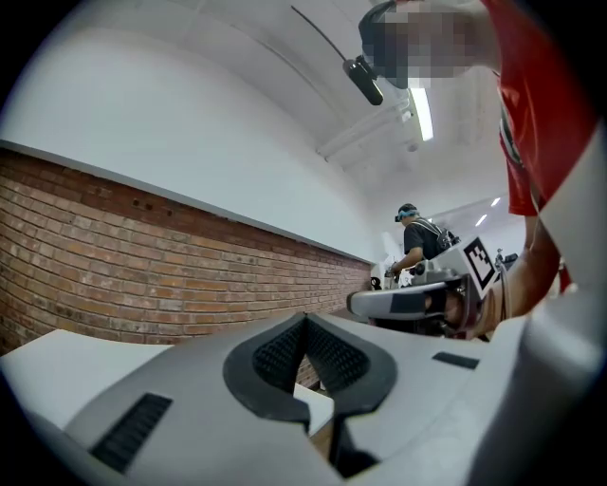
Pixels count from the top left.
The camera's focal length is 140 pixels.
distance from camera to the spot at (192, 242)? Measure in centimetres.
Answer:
70 cm
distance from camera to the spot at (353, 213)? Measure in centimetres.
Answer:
235 cm
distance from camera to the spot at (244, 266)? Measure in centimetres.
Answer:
92 cm
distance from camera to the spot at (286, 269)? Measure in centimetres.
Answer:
120 cm
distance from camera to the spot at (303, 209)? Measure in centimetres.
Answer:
133 cm
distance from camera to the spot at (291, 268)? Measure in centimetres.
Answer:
124 cm
